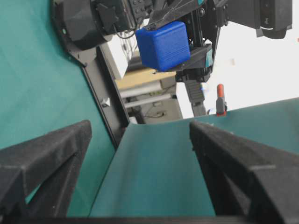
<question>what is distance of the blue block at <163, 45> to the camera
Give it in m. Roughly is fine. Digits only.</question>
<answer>0.30</answer>
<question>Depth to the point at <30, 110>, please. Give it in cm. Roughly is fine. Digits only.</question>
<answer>55</answer>
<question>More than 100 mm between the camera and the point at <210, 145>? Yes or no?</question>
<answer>yes</answer>
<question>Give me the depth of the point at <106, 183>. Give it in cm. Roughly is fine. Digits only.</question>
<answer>75</answer>
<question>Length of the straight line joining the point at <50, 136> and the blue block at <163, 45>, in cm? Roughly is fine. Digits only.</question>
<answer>20</answer>
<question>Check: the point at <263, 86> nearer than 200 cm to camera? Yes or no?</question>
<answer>no</answer>
